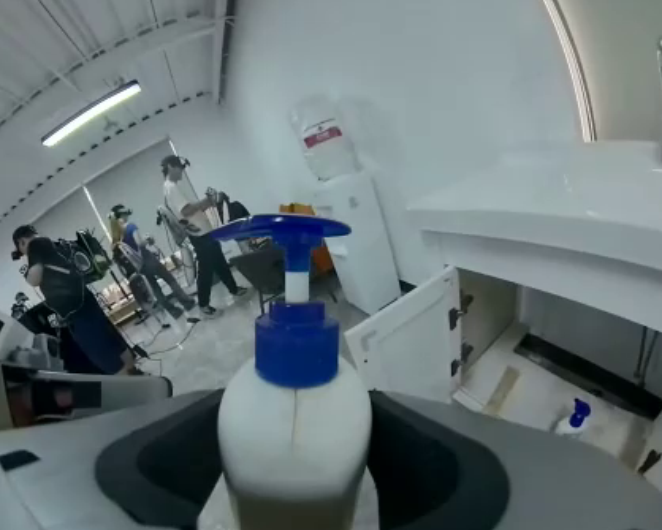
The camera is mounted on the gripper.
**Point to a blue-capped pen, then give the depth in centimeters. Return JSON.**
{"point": null, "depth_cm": null}

**Using depth, how far is the point at 284,201 from the point at 442,177 (centimeters)? Return JSON.**
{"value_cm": 227}

**How far is the point at 141,147 from where the picture was taken (centimeters)? Return JSON.**
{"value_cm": 296}

**Point to a bottle. Return JSON.**
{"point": [293, 467]}

